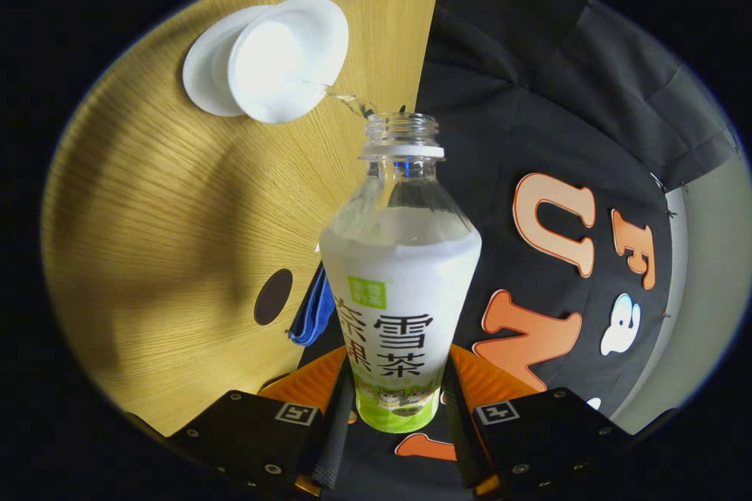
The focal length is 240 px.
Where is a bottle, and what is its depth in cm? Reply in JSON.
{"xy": [401, 237], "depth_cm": 7.2}
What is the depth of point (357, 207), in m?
0.08
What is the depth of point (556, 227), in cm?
55.7
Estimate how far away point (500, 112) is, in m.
0.53
